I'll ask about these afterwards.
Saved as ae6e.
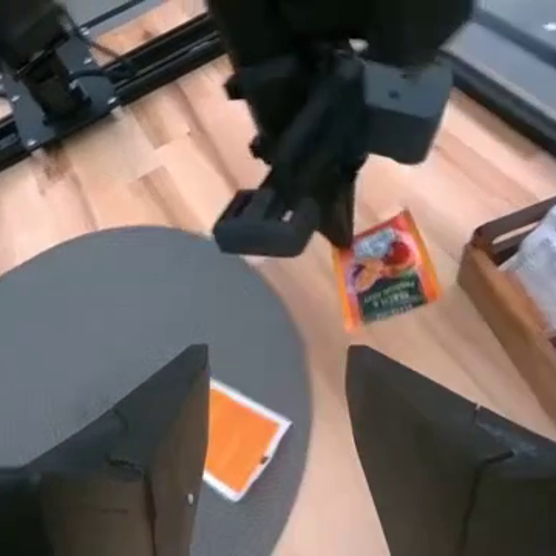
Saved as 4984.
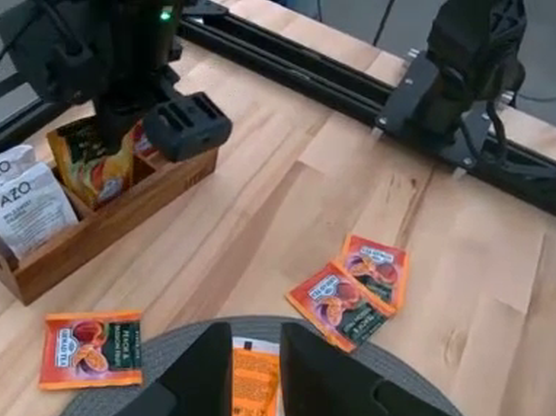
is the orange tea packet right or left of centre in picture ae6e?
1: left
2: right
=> 2
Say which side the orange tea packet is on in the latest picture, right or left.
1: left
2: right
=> 1
